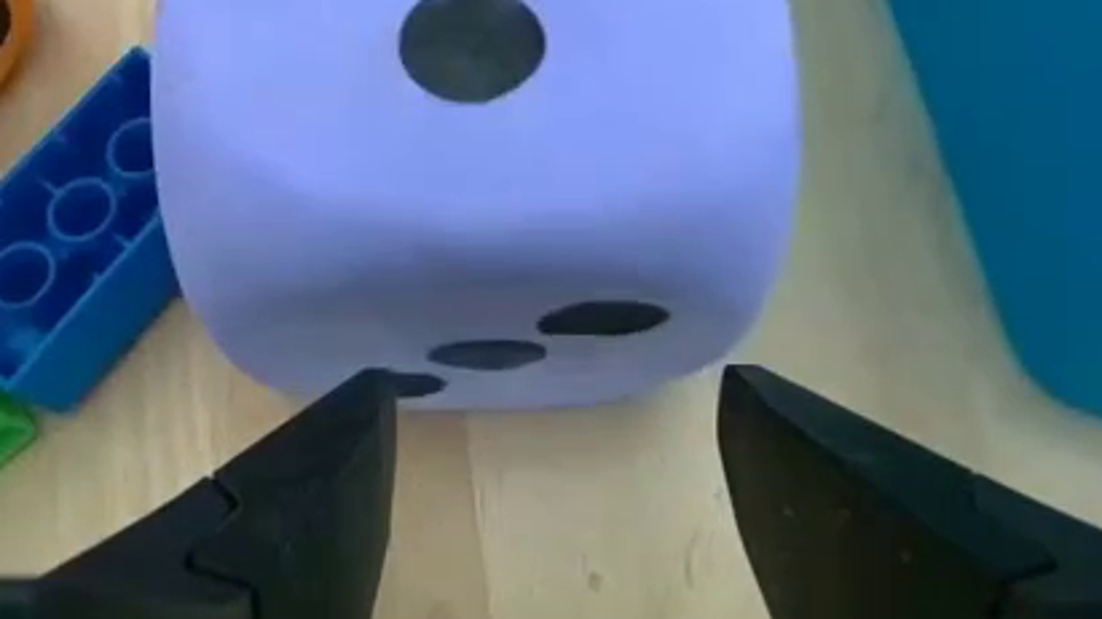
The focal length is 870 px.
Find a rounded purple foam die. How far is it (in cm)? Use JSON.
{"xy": [475, 108], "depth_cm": 9.8}
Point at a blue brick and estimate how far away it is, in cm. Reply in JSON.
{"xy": [41, 285], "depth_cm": 15.9}
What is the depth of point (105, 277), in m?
0.152
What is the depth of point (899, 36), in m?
0.197
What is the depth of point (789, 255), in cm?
17.5
